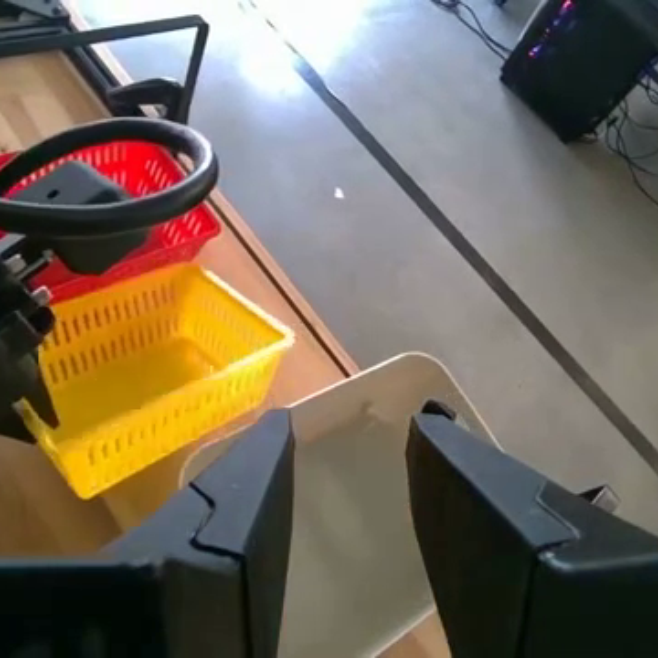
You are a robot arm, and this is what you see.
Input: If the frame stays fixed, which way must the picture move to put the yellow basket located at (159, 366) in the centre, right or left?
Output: right
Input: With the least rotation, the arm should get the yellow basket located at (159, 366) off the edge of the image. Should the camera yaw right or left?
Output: right
